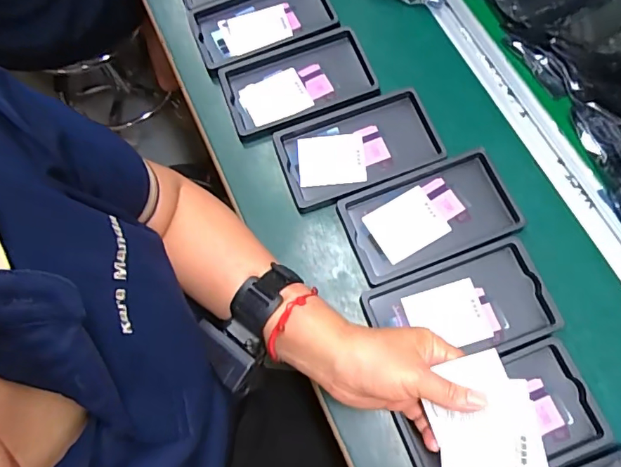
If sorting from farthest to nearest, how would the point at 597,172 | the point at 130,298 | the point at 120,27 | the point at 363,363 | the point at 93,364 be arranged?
1. the point at 120,27
2. the point at 597,172
3. the point at 363,363
4. the point at 130,298
5. the point at 93,364

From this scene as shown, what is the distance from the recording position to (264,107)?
54.8 cm

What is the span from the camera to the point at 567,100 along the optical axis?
51.2 centimetres

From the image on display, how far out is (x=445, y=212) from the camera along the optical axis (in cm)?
48.0

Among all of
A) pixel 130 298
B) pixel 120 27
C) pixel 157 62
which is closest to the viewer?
pixel 130 298

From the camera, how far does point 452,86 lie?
53.9 cm

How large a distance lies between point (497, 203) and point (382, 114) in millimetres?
153

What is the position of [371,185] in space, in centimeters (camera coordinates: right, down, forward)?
(6.1, -4.8, 48.5)

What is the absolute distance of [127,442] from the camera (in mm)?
268

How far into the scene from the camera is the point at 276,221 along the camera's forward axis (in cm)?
49.5

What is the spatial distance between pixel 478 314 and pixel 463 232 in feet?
0.260

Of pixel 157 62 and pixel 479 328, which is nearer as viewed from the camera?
pixel 479 328

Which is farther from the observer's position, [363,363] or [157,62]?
[157,62]

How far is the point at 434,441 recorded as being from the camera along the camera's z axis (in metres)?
0.373

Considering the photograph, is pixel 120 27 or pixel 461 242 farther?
pixel 120 27

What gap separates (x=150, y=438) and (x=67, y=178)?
0.157 m

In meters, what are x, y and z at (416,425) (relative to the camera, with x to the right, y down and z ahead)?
(0.085, 0.155, 0.393)

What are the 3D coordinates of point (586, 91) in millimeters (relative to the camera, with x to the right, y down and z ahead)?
(285, -147, 503)

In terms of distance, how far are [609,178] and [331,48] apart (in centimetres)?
32.3

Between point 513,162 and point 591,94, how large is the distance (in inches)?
4.10

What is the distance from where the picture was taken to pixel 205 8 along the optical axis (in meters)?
0.566

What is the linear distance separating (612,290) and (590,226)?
70 millimetres

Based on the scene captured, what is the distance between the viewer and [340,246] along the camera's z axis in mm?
480
